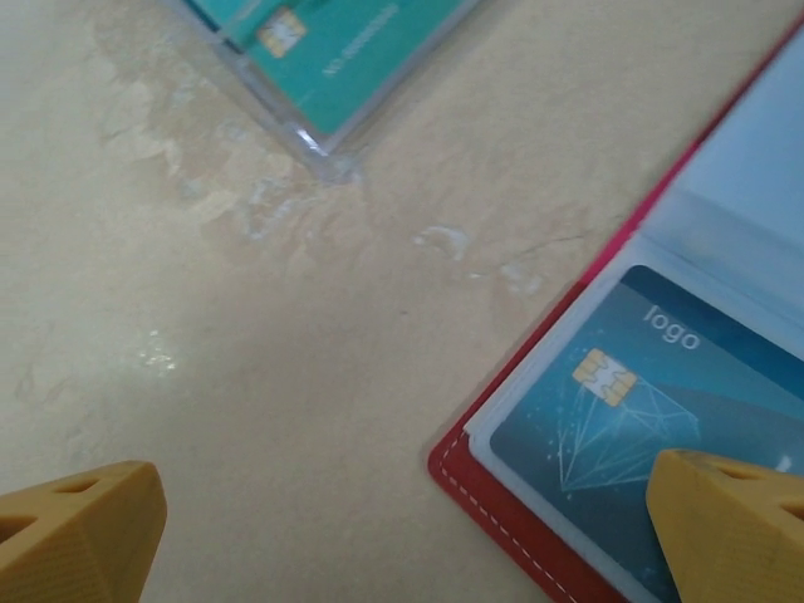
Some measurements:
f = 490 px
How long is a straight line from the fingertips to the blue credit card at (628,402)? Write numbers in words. fifty millimetres
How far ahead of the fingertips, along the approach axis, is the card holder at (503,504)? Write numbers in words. seven millimetres
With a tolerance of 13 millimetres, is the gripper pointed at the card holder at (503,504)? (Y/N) N
